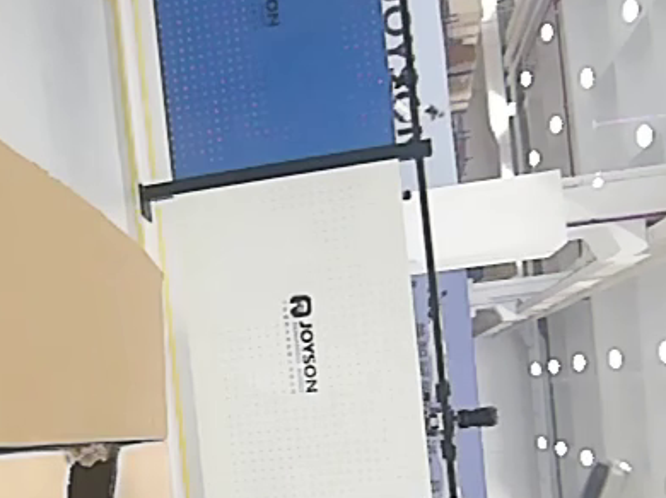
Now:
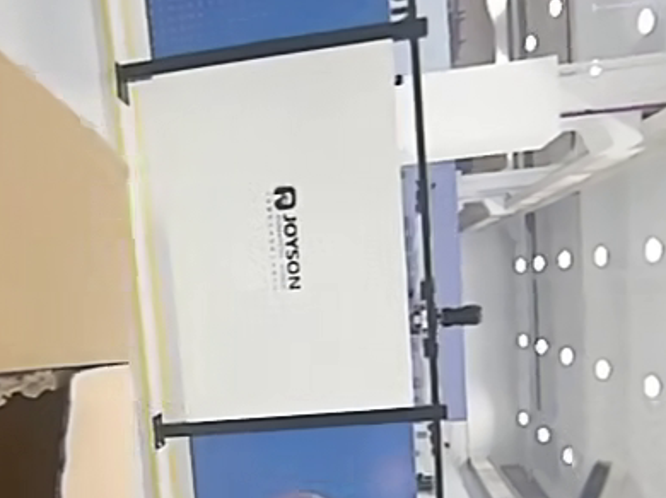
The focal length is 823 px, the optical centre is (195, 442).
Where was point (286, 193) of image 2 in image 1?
[301, 301]
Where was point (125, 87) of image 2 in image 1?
[148, 206]
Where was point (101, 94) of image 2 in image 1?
[127, 212]
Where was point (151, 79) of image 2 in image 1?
[172, 198]
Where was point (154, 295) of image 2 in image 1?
[178, 400]
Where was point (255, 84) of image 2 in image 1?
[272, 201]
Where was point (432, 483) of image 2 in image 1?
out of view
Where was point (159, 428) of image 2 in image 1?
out of view
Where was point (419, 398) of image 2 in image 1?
out of view
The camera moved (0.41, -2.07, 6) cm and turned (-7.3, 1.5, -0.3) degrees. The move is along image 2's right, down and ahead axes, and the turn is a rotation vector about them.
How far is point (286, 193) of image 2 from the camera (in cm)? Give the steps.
In image 1: (301, 301)
Lens distortion: small
Corrected for the turn = (301, 301) rotated by (7.3, -1.5, 0.3) degrees = (283, 191)
Disparity in x = 283 - 286 = -3 px, too small to triangulate
Estimated depth ≈ 306.1 cm
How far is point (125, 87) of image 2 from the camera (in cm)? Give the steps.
In image 1: (148, 206)
Lens distortion: small
Corrected for the turn = (148, 206) rotated by (7.3, -1.5, 0.3) degrees = (125, 87)
Disparity in x = 125 - 125 = 0 px, too small to triangulate
Estimated depth ≈ 313.2 cm
